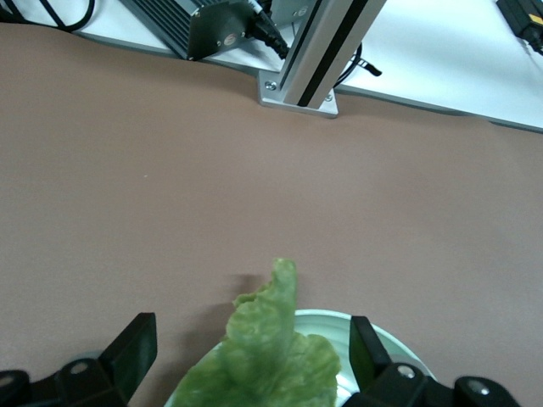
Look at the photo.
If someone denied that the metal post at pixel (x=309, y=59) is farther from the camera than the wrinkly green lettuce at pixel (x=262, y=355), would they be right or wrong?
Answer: wrong
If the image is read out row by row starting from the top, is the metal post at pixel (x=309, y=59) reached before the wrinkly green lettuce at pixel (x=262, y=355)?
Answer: yes
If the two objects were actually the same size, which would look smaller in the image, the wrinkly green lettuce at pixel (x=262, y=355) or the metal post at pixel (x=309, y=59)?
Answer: the metal post
